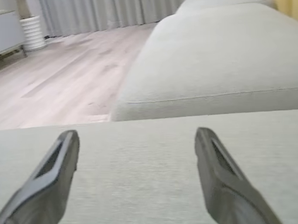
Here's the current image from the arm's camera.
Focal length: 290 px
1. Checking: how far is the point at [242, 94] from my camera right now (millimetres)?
approximately 571 millimetres
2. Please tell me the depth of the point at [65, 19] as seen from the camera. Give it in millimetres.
approximately 3785 millimetres
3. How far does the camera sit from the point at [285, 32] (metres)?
approximately 0.798 metres
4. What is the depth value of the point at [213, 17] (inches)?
approximately 45.5 inches
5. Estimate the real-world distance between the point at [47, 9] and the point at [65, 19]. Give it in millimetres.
approximately 268 millimetres
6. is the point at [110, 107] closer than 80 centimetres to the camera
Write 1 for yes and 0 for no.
0
